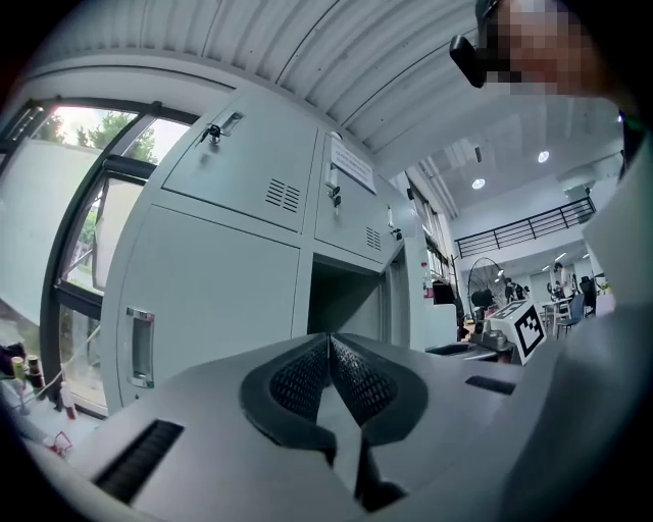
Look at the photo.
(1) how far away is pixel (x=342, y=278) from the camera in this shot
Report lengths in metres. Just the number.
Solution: 0.604
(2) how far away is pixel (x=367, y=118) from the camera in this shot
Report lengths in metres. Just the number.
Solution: 1.165
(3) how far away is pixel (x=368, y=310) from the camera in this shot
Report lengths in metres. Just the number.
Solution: 0.478
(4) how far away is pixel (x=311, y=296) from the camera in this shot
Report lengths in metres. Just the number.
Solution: 0.747
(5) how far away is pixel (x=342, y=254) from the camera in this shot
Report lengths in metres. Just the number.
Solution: 0.360
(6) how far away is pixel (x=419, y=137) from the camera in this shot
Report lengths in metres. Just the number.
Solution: 1.101
